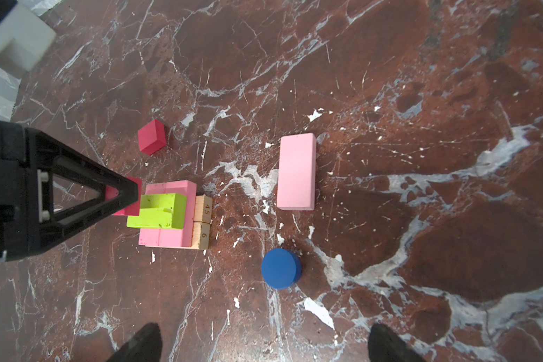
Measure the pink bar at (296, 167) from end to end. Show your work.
Real size ~ 6.2 cm
Endpoints: (295, 209), (297, 134)
Size in pixels = sqrt((297 - 295)**2 + (209 - 134)**2) = 75 px
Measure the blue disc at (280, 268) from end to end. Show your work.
Real size ~ 3.2 cm
Endpoints: (261, 268), (301, 268)
Size in pixels = 301 - 261 = 40 px
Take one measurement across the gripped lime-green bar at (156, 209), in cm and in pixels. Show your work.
Real size ~ 3.0 cm
Endpoints: (156, 228), (157, 194)
Size in pixels = sqrt((157 - 156)**2 + (228 - 194)**2) = 34 px
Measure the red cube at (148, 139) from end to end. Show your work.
Real size ~ 3.8 cm
Endpoints: (139, 146), (164, 129)
Size in pixels = sqrt((164 - 139)**2 + (146 - 129)**2) = 30 px
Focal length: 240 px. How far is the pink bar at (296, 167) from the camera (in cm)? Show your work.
Depth = focal length * real size / size in pixels = 240 * 6.2 / 75 = 19.8 cm
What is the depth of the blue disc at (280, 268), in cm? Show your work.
Depth = focal length * real size / size in pixels = 240 * 3.2 / 40 = 19.2 cm
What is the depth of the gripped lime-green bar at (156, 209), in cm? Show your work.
Depth = focal length * real size / size in pixels = 240 * 3.0 / 34 = 21.2 cm
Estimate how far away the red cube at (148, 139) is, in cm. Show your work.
Depth = focal length * real size / size in pixels = 240 * 3.8 / 30 = 30.4 cm
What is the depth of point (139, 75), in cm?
35.3
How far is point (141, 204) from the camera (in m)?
0.229
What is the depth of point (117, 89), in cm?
37.1
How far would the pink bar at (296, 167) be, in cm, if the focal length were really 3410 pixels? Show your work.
Depth = focal length * real size / size in pixels = 3410 * 6.2 / 75 = 281.9 cm
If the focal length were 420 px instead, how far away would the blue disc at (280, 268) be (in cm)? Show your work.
Depth = focal length * real size / size in pixels = 420 * 3.2 / 40 = 33.6 cm
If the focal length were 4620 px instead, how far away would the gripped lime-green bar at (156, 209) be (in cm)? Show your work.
Depth = focal length * real size / size in pixels = 4620 * 3.0 / 34 = 407.6 cm
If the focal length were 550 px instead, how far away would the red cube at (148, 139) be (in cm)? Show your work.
Depth = focal length * real size / size in pixels = 550 * 3.8 / 30 = 69.7 cm
